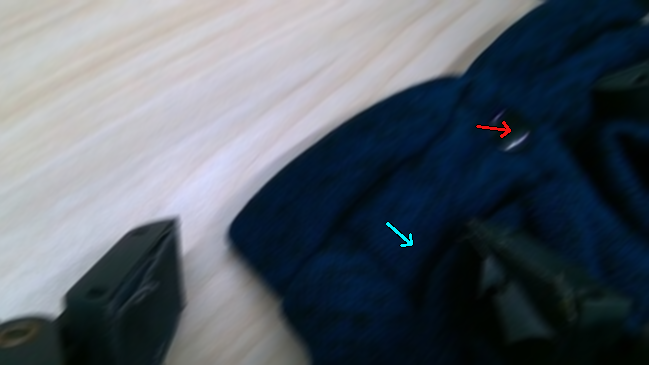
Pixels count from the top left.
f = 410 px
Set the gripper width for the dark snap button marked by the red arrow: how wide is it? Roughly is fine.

Roughly 0.01 metres

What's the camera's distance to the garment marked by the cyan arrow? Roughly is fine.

Roughly 0.09 metres

